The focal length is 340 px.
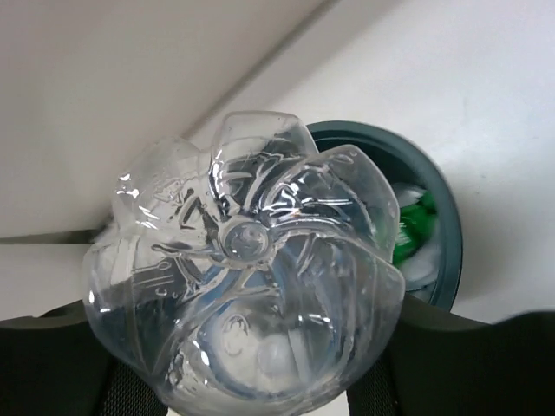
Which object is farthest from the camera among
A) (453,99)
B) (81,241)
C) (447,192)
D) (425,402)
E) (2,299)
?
(81,241)

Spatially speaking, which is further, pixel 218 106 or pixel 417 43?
pixel 218 106

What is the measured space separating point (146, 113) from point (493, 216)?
0.59 metres

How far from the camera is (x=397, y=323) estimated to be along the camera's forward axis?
7.3cm

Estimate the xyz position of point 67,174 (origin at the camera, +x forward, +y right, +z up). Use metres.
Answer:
(0.709, -0.444, 0.081)

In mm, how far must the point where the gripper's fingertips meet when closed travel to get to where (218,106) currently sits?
606

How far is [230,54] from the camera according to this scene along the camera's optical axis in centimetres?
58.0

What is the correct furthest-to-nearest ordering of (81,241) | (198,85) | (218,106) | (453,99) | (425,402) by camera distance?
(81,241) > (218,106) > (198,85) > (453,99) > (425,402)

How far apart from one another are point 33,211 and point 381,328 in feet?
3.04

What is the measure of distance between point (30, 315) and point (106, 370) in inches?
38.04

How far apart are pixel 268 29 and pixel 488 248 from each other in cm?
47.2

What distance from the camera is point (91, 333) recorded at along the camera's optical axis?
0.225 ft

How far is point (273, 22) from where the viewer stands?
550 millimetres

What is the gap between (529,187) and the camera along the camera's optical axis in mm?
412

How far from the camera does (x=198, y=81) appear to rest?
609 mm

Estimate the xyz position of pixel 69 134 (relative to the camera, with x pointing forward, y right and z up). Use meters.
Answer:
(0.601, -0.372, 0.140)

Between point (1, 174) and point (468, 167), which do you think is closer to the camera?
point (468, 167)

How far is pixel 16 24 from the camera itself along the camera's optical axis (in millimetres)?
396

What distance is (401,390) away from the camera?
6.8 centimetres

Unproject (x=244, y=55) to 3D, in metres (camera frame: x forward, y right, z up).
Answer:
(0.597, -0.058, 0.279)

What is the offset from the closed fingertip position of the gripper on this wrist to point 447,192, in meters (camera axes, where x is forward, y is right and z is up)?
(0.099, 0.131, 0.032)

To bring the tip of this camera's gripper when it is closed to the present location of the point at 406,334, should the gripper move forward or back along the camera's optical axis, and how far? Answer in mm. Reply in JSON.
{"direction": "back", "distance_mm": 85}

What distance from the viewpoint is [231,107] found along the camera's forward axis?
678 millimetres

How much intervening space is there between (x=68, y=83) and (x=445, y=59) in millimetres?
545

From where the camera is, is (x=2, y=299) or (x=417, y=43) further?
(x=2, y=299)

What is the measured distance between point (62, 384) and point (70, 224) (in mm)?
1008

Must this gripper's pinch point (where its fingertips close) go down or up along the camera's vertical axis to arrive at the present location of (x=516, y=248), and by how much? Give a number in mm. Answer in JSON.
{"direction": "down", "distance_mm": 27}
